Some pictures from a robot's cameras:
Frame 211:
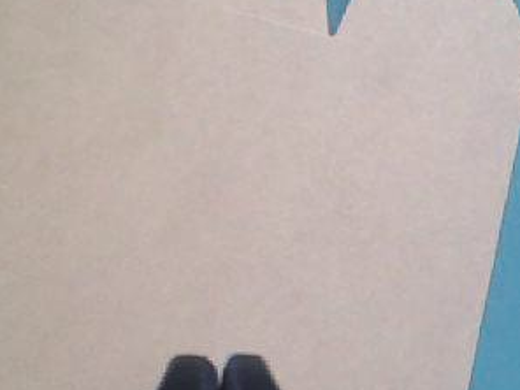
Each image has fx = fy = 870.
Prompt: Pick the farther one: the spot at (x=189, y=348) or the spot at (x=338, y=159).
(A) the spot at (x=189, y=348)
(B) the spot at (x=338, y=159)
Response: (B)

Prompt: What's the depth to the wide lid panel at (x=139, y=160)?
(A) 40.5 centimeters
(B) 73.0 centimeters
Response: (A)

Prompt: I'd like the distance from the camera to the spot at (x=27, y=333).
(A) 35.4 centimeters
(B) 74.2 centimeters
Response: (A)

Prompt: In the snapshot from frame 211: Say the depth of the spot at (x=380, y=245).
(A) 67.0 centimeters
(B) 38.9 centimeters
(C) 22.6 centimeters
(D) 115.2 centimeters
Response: (B)

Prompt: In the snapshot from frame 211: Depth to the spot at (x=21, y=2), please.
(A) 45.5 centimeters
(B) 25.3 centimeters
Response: (A)

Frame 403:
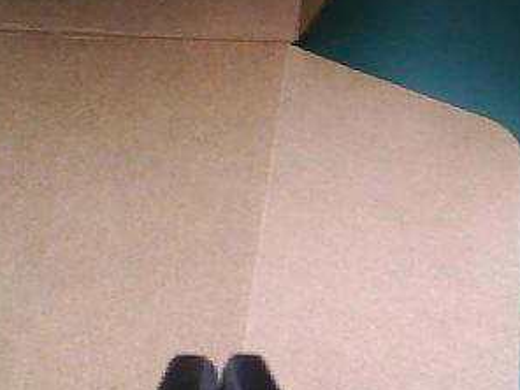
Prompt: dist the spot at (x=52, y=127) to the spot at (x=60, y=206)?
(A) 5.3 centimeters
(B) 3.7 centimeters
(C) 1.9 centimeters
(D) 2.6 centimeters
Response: (B)

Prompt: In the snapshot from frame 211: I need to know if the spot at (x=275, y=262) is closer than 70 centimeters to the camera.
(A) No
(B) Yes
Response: (B)

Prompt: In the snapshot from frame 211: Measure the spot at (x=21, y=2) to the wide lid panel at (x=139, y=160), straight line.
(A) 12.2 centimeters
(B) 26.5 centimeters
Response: (A)

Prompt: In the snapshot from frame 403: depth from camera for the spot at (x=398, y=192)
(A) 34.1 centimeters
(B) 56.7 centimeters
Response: (A)

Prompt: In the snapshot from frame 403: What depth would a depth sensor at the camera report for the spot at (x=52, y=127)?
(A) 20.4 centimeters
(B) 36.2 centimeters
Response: (B)

